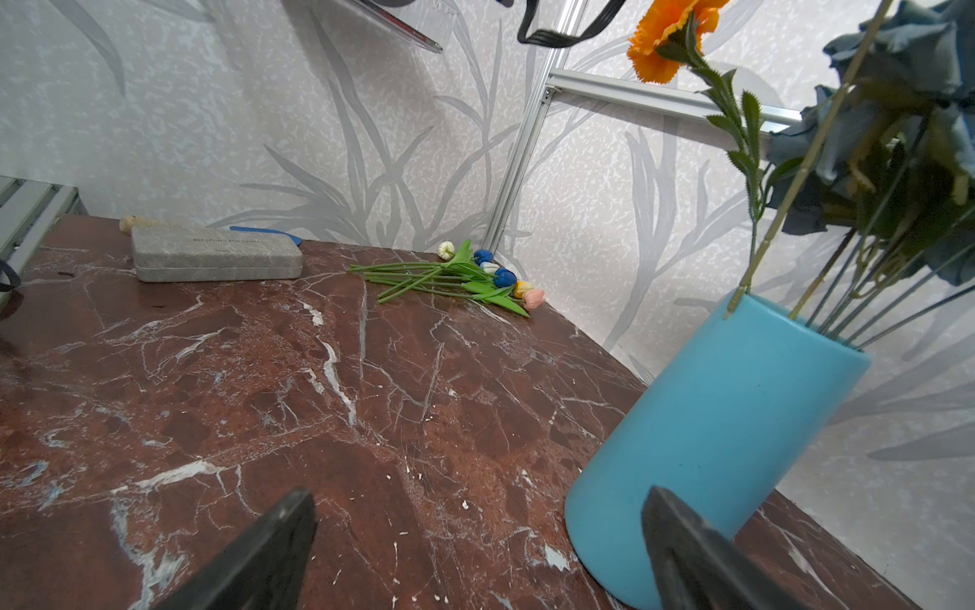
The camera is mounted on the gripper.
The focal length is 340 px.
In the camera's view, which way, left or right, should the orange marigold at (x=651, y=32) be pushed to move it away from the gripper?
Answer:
right
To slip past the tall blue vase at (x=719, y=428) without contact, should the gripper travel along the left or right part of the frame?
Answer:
left
